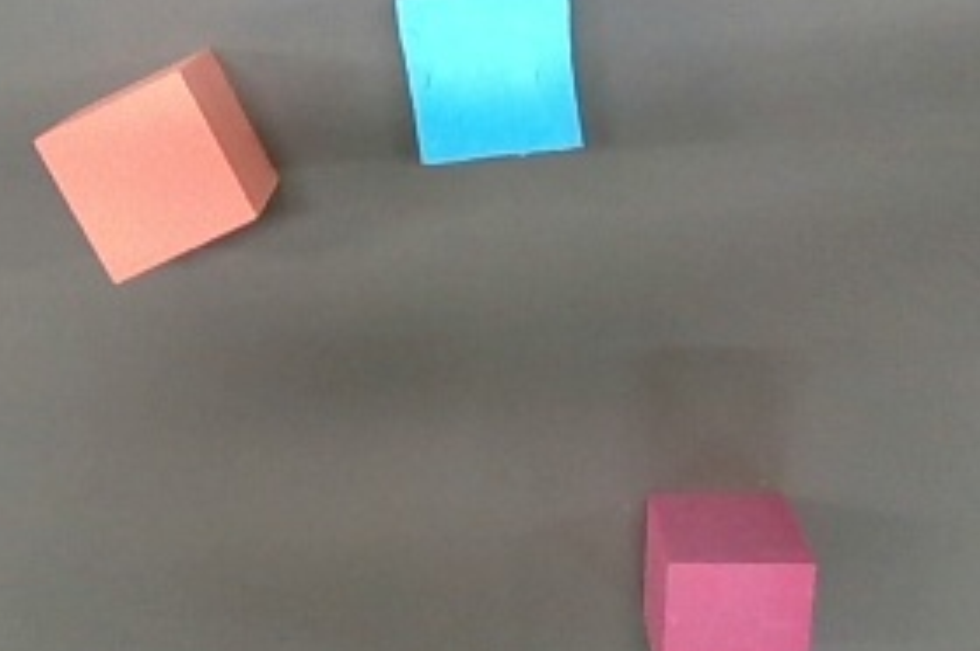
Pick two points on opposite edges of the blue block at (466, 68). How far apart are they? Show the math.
Real size ≈ 5.9 cm
Edges: (407, 75), (574, 56)
Size in pixels = sqrt((574 - 407)^2 + (75 - 56)^2) = 168 px
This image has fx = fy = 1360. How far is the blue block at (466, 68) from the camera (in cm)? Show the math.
Depth = focal length * real size / size in pixels = 1360 * 5.9 / 168 = 47.8 cm
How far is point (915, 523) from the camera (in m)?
0.587
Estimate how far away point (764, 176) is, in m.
0.546
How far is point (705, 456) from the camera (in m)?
0.579
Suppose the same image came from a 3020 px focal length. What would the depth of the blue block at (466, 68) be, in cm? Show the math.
Depth = focal length * real size / size in pixels = 3020 * 5.9 / 168 = 106.1 cm
